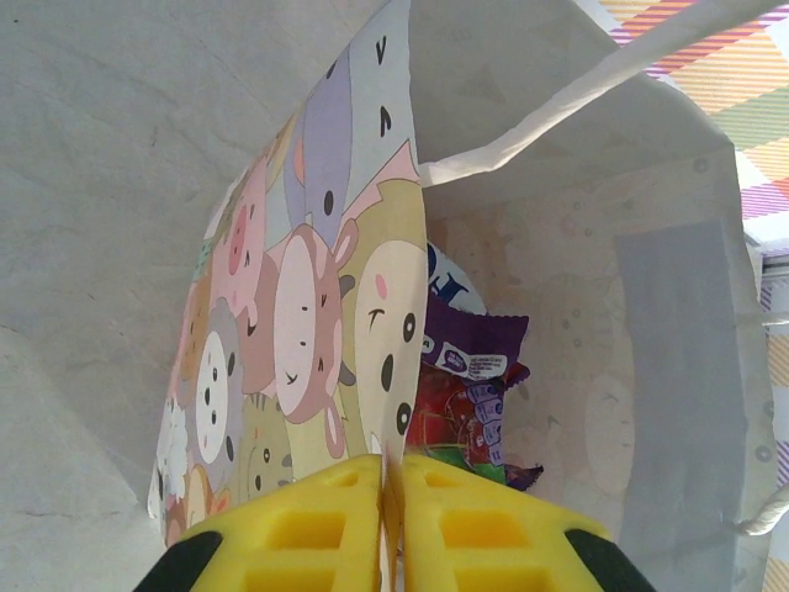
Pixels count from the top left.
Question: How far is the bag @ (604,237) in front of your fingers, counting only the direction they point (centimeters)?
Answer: 13.7 centimeters.

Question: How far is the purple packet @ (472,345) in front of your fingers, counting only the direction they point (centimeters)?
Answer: 9.8 centimeters.

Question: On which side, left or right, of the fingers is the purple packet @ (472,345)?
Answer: Right.

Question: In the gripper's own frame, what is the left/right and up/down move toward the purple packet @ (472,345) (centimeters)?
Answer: Right 3.4 centimeters, down 3.0 centimeters.

